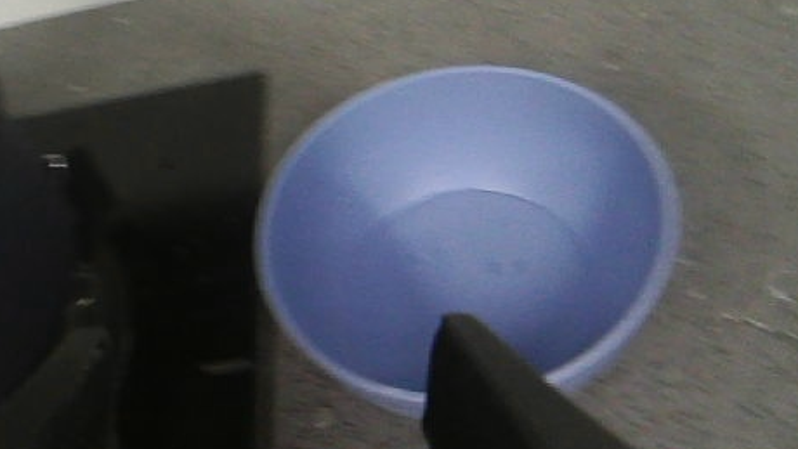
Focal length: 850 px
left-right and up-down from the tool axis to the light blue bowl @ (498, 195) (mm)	103 to the right, 81 down
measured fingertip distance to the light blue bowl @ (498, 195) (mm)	282
